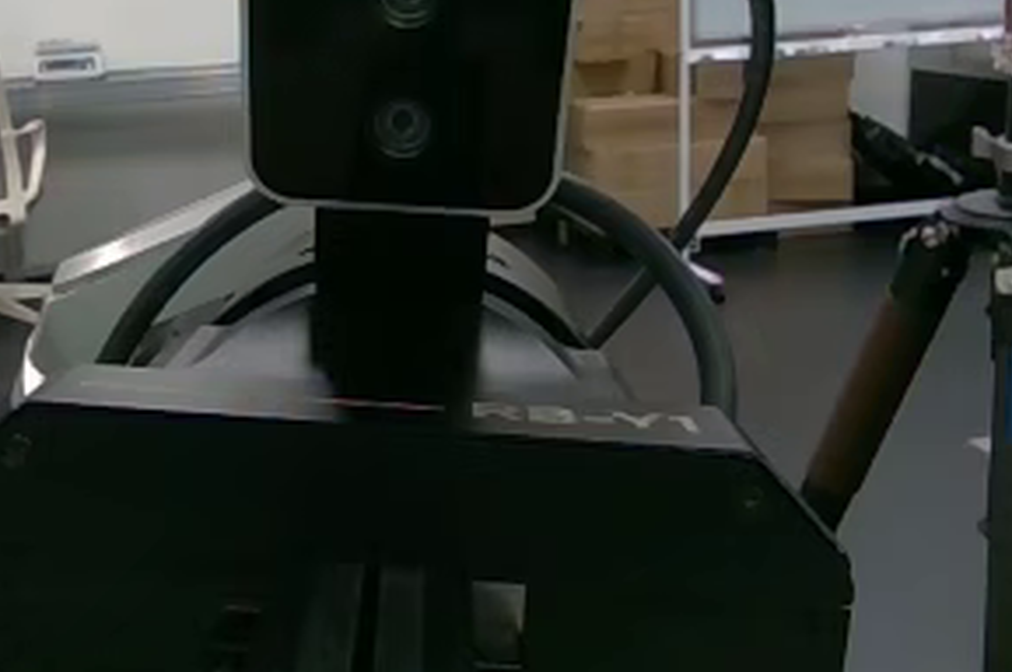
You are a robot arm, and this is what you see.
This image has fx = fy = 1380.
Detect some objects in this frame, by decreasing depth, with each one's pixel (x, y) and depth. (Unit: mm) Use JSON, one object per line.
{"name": "cardboard box", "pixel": [639, 75], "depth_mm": 5219}
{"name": "cardboard box", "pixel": [807, 162], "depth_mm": 5121}
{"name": "cardboard box", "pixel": [642, 173], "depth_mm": 5101}
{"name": "cardboard box", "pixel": [642, 120], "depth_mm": 5056}
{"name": "cardboard box", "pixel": [803, 89], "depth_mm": 5049}

